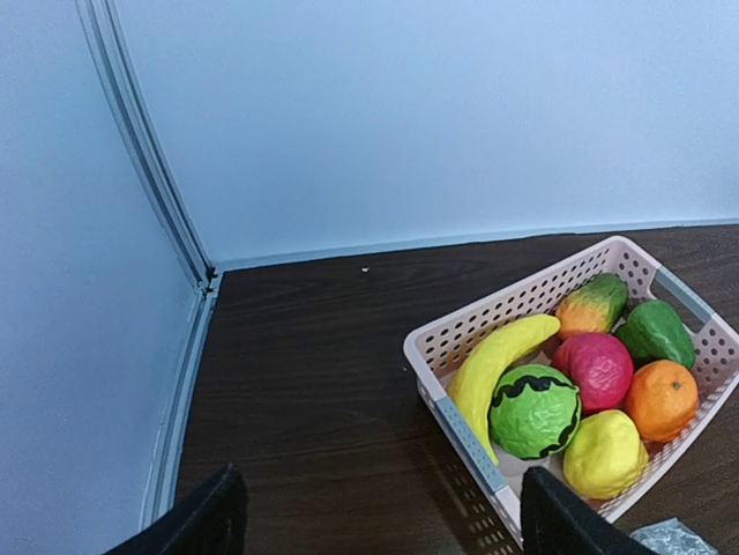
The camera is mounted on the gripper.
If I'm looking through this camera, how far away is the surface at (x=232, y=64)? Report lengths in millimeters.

That's 364 mm.

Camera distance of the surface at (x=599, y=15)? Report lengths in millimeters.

The surface at (x=599, y=15) sits about 334 mm away.

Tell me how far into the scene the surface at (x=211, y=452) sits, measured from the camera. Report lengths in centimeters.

Maybe 33.7 cm.

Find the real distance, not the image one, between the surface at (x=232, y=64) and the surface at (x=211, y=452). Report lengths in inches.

Somewhere around 16.3 in.

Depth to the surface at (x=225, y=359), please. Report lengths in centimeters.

The camera is 41.8 cm from the surface at (x=225, y=359).

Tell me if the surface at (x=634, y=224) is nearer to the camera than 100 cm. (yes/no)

Yes.

